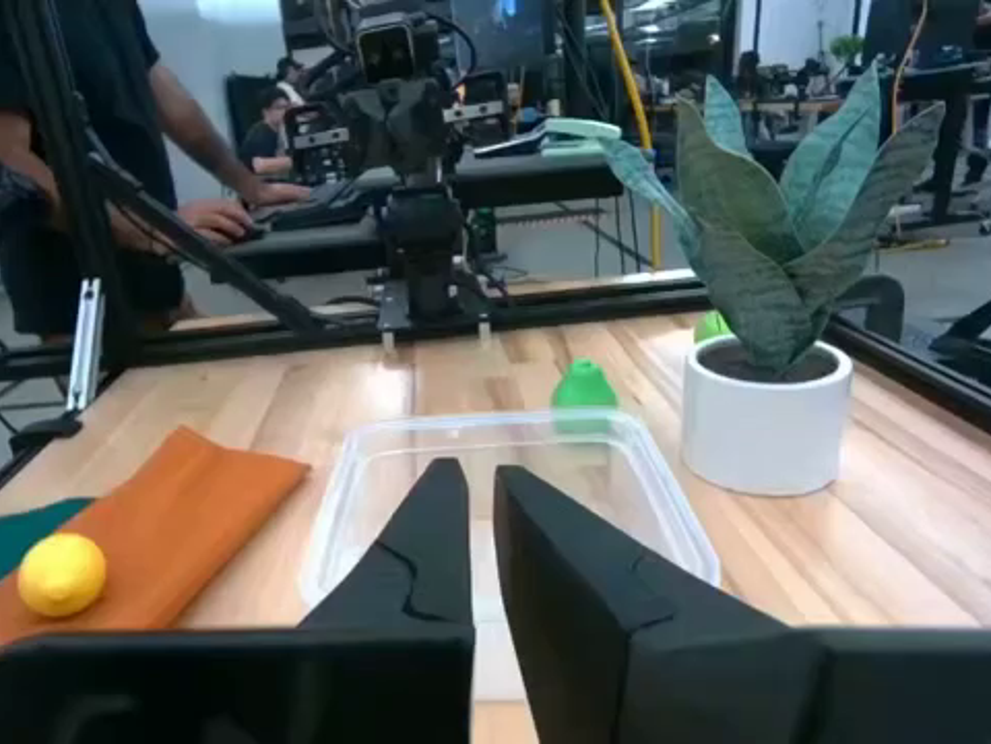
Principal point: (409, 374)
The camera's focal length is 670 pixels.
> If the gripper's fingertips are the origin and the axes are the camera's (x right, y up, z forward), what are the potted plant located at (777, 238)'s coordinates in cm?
18.9, 9.4, 24.8
